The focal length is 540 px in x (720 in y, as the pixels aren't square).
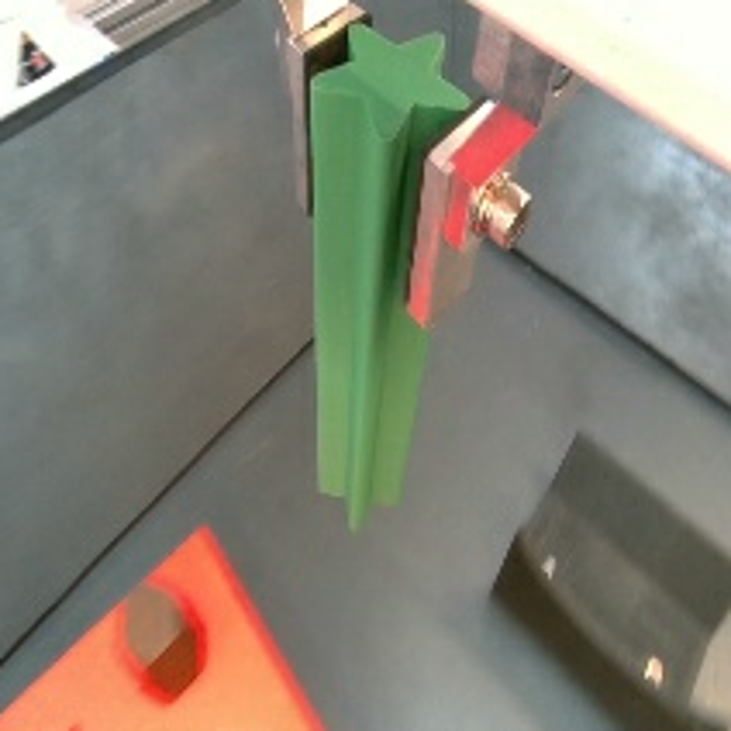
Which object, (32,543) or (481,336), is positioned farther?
(481,336)

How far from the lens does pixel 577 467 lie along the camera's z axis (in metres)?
0.39

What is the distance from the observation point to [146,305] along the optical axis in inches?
15.21

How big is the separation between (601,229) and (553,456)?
0.17 metres

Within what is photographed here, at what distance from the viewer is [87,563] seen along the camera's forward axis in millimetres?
367

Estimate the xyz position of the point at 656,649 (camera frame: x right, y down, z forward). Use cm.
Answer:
(18.7, 13.7, 35.5)

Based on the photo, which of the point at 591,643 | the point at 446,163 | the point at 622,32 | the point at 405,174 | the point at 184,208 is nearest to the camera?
the point at 622,32

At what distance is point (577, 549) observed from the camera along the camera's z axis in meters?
0.38

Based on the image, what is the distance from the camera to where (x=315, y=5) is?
12.7 cm

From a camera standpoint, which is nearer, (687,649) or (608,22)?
(608,22)

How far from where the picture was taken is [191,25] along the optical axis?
1.331 feet

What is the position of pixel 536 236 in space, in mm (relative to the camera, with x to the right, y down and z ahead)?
(160, -91, 511)

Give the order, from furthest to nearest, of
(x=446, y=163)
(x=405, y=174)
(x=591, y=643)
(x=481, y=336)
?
1. (x=481, y=336)
2. (x=591, y=643)
3. (x=405, y=174)
4. (x=446, y=163)

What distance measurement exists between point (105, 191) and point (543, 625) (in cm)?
36.4

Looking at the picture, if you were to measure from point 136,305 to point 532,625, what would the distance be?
1.039 ft

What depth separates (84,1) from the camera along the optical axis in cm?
77.0

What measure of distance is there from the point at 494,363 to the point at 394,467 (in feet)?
0.91

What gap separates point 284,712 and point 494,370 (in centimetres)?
26.8

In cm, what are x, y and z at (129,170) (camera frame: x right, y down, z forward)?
(-17.0, -10.5, 37.9)

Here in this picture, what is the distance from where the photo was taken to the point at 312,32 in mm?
128

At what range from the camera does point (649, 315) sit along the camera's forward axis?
0.47 metres

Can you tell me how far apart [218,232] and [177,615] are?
229 mm

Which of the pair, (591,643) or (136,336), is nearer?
(591,643)
